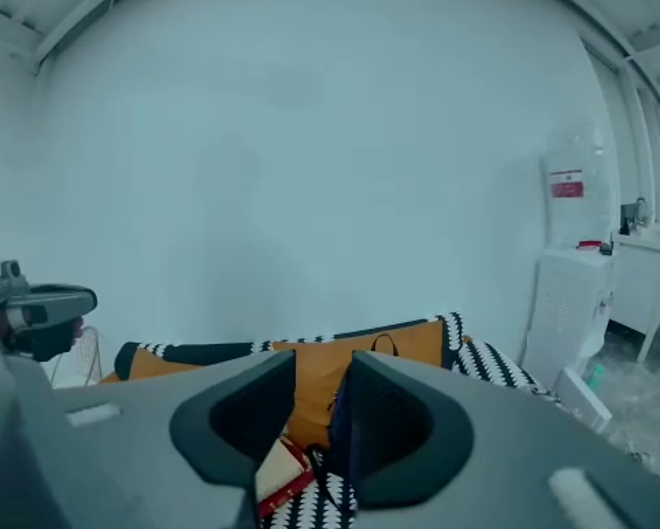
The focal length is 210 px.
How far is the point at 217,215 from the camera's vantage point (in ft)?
2.348

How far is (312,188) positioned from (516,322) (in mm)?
1050

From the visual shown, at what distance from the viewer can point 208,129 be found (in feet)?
2.122

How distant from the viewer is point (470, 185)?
671mm

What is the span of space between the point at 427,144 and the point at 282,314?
0.840 meters

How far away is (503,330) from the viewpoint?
0.758 metres

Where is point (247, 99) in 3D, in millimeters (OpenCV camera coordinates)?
(-318, -628, 628)

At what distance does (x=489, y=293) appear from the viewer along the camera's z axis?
72.7 centimetres

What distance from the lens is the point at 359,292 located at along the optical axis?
74.9 cm

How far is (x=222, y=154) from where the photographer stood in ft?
2.199

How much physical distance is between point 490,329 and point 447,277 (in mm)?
355

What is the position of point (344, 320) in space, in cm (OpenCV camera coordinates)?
(5.4, 21.1, 77.3)

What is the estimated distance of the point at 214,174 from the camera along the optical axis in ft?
2.248

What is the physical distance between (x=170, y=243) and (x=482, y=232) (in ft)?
4.146

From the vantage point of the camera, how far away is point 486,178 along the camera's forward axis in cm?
66.4

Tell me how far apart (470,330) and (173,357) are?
129.6cm

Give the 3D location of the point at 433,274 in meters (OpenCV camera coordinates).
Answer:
(0.387, 0.041, 0.730)

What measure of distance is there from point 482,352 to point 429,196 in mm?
627
